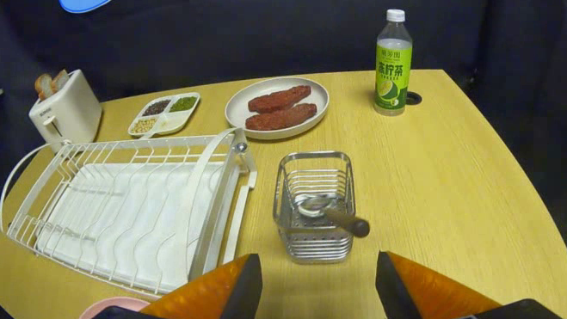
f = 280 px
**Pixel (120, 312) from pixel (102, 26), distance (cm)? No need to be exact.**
It's about 87cm.

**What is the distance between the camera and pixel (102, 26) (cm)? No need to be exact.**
60cm or so.

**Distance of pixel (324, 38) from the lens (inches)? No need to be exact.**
About 26in.

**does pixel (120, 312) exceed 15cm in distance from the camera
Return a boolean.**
false

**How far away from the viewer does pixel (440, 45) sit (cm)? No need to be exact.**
65cm, roughly.

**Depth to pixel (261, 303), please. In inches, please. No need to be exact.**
10in or so.

